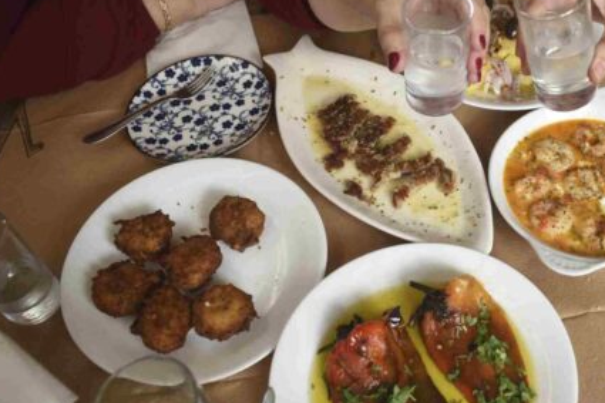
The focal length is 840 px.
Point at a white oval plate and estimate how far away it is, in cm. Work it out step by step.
Location: (246, 269)
Opposite edges: (61, 304), (321, 224)
Apparent span = √((321 − 61)² + (304 − 224)²) = 272 px
Real span ≈ 23.3 cm
Depth = focal length × real span ÷ apparent span = 840 × 23.3 ÷ 272 = 72.0 cm
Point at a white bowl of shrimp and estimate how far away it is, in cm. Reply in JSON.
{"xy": [594, 184], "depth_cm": 77.2}
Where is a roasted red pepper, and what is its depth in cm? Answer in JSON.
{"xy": [390, 400], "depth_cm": 62.2}
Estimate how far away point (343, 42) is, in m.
0.889
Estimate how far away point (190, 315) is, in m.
0.673
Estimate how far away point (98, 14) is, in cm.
83.6
